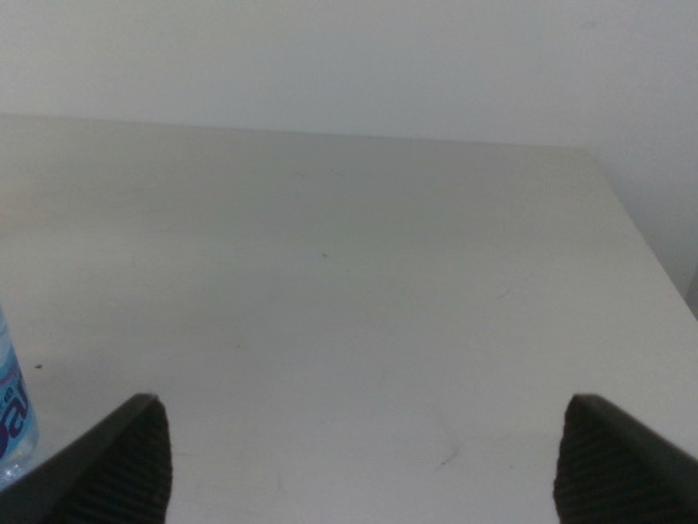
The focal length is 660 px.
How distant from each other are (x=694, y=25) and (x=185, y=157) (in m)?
0.444

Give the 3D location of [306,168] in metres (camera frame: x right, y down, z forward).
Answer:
(-0.036, -0.079, 0.553)

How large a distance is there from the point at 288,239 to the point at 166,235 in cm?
8.3

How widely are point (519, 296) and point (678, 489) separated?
33.4cm

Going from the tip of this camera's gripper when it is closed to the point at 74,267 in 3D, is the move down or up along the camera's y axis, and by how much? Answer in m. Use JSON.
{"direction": "up", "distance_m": 0.028}

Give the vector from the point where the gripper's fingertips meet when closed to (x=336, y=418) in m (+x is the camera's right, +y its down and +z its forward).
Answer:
(-0.010, 0.043, 0.195)

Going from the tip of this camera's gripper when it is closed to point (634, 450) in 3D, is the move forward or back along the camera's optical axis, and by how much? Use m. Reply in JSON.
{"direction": "back", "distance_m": 0.025}

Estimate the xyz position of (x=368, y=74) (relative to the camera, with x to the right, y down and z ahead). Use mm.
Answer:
(18, -170, 598)

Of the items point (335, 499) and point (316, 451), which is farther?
point (316, 451)

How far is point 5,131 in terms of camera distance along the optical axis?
22.64 inches

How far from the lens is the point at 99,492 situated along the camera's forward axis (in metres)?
0.087

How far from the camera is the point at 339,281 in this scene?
0.412 metres

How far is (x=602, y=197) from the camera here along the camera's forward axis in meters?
0.541

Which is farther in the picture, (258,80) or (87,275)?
(258,80)

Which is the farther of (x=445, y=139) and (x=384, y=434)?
(x=445, y=139)

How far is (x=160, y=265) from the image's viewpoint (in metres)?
0.416

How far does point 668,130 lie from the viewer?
0.614 meters

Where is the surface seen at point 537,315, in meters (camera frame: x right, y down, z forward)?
(0.112, 0.032, 0.395)

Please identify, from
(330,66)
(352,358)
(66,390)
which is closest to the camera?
(66,390)

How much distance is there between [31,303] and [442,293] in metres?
0.243

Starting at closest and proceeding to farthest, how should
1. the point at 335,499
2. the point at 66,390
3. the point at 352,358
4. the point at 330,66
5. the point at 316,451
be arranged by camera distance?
the point at 335,499, the point at 316,451, the point at 66,390, the point at 352,358, the point at 330,66

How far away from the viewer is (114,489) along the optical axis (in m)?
0.092

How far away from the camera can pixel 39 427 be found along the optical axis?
299 millimetres

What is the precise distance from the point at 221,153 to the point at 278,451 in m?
0.337

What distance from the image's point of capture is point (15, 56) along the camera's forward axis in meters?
0.606

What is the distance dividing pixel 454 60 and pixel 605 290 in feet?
0.875

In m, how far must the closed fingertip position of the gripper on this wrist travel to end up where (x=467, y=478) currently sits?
0.187
